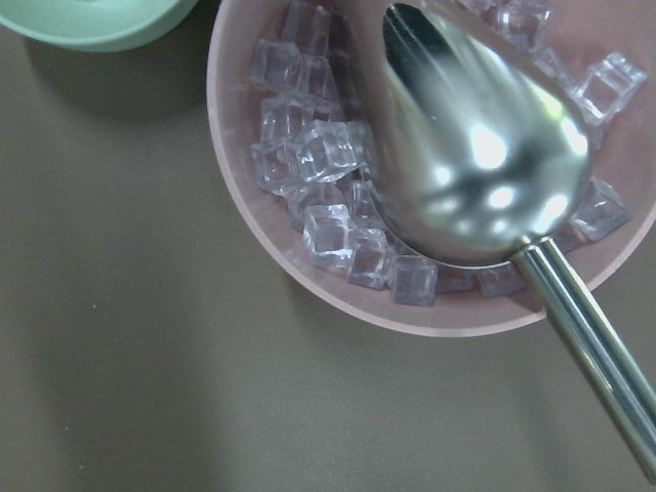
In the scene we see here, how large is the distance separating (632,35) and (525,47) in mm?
47

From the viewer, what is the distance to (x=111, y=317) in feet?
0.940

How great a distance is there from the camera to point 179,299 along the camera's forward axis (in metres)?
0.288

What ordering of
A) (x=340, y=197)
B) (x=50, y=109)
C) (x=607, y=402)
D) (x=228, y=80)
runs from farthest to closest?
(x=50, y=109)
(x=340, y=197)
(x=228, y=80)
(x=607, y=402)

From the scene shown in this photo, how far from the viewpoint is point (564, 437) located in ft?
0.991

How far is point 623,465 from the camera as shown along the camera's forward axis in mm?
304

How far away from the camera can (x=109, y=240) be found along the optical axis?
0.285m

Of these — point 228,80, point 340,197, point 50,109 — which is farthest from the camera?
point 50,109

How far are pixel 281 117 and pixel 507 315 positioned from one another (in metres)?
0.140

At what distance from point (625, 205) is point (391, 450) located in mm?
194

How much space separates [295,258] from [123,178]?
0.143m

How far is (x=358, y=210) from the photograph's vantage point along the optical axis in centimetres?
22.9

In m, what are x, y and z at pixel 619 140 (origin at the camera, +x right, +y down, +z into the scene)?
(0.138, -0.049, 0.225)

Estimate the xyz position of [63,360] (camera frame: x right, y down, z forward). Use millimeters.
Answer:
(-161, 70, 286)

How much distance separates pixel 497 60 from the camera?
19.5 cm

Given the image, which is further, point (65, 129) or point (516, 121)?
point (65, 129)

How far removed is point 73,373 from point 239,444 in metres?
0.109

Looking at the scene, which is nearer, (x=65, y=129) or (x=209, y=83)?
(x=209, y=83)

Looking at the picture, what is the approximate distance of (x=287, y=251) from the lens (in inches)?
7.93

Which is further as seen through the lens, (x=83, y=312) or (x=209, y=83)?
(x=83, y=312)

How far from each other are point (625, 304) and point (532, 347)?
6.6 cm

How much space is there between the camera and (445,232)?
198 mm

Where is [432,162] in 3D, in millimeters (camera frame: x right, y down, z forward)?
(43, -34, 197)
